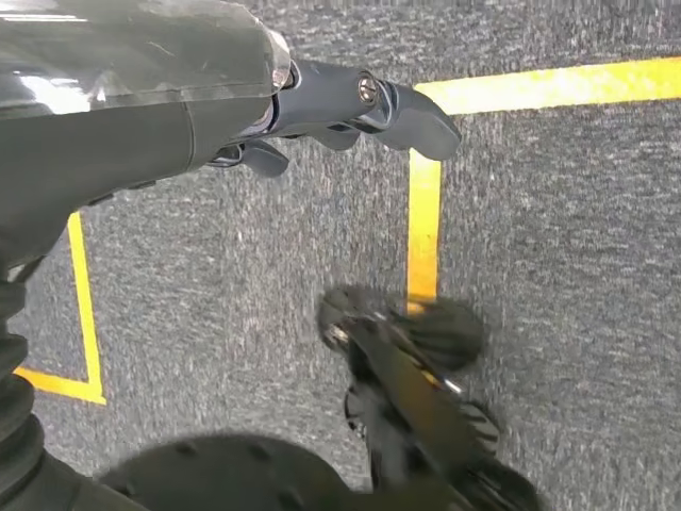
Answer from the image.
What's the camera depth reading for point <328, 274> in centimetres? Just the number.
48
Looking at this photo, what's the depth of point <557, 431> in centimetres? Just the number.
41
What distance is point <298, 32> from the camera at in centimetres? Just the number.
46
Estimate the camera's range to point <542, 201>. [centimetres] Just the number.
39
